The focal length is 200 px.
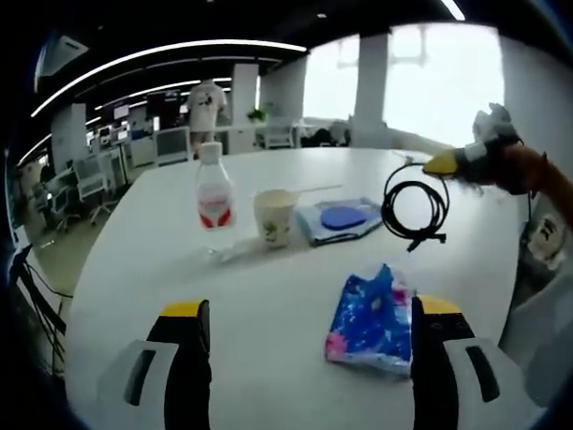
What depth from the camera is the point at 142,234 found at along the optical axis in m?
0.36

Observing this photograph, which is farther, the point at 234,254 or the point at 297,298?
the point at 234,254

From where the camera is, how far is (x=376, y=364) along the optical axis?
0.461ft

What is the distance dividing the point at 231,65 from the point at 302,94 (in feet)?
7.87

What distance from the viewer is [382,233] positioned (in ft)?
1.21

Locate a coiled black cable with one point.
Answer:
[415,205]

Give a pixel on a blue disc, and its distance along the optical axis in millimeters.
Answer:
(339, 216), 407 millimeters

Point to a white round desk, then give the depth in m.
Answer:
(173, 267), 0.282 m

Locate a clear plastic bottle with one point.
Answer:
(212, 187)

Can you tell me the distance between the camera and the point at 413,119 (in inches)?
78.50

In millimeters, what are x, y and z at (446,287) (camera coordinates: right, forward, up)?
(256, 229, -118)

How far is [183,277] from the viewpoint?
0.27m

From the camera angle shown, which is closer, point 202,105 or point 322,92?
point 202,105

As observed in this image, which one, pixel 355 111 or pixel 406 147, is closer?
pixel 406 147

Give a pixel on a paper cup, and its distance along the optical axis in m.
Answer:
(273, 216), 0.299 m

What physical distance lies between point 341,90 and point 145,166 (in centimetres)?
440.8

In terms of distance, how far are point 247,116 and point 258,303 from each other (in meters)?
3.78

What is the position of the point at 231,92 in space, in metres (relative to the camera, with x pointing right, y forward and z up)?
(-1.571, 4.542, 3.332)

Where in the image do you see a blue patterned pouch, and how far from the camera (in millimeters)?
[371, 320], 192 millimeters

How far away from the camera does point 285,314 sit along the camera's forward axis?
220mm

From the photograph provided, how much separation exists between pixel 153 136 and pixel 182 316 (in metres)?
2.42

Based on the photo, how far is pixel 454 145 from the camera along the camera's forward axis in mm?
1584

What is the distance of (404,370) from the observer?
0.439ft
